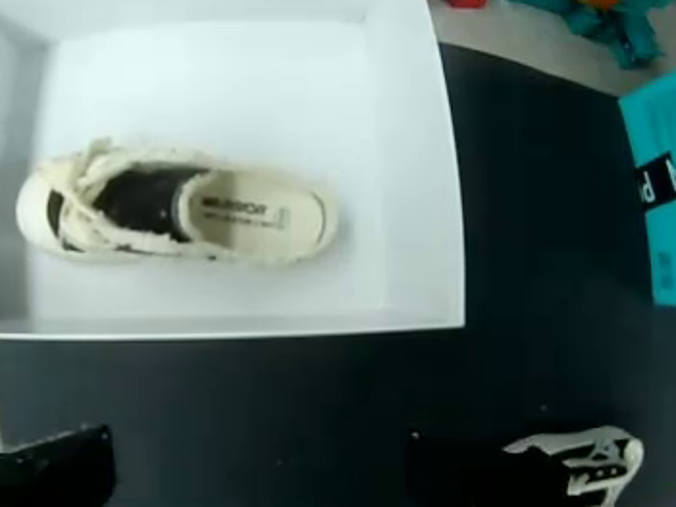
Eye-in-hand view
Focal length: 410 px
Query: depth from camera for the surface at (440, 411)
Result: 0.361m.
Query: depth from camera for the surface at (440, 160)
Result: 0.245m.
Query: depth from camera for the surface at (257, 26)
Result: 0.359m.
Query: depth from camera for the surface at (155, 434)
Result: 0.306m.
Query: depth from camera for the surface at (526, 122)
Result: 0.413m.
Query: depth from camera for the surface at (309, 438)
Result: 0.334m.
